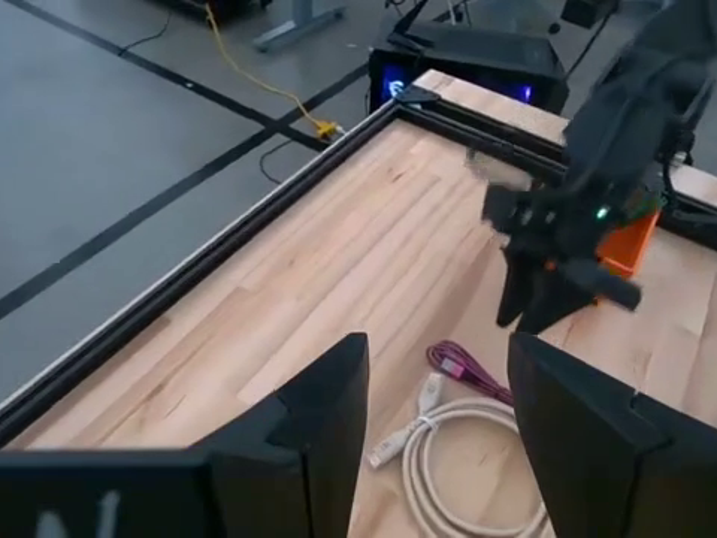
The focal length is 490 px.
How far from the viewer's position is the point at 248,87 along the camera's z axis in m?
2.601

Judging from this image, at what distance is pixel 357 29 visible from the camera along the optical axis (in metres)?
3.152

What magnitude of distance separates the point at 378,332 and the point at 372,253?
0.393 ft

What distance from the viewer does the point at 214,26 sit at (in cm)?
294.0

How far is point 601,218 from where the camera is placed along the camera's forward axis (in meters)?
0.389

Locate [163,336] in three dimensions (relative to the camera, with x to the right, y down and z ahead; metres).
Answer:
(-0.205, 0.072, 0.529)

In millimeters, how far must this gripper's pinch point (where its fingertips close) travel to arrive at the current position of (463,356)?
424

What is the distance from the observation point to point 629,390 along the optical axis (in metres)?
0.073

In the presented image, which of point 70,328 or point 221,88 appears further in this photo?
point 221,88

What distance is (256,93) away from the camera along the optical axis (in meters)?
2.570

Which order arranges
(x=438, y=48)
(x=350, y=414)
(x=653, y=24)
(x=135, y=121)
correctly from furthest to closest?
(x=135, y=121)
(x=438, y=48)
(x=653, y=24)
(x=350, y=414)

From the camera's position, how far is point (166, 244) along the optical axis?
1.834m

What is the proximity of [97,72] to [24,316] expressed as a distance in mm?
1566

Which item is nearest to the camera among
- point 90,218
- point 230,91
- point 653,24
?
point 653,24

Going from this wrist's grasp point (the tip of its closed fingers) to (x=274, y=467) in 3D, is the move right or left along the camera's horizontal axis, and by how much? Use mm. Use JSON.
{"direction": "left", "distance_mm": 28}

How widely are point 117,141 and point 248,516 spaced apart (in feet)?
8.228

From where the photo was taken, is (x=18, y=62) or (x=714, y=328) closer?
(x=714, y=328)

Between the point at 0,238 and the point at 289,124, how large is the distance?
124.2 centimetres

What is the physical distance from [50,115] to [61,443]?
2377mm

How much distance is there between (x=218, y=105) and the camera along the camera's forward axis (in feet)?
8.122

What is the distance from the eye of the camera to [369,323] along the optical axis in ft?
1.794

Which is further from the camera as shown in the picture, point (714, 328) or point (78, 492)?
point (714, 328)

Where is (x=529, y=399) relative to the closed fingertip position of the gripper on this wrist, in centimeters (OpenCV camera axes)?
(1.4, 0.5, -1.7)

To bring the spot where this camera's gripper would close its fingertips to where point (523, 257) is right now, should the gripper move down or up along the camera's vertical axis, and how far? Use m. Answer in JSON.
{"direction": "up", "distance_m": 0.031}

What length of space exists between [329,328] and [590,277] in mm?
287

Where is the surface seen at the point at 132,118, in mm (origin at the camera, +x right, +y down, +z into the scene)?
(-1055, -704, 2360)

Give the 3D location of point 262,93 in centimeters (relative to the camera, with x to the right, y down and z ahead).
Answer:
(-49.5, -91.5, 257.4)
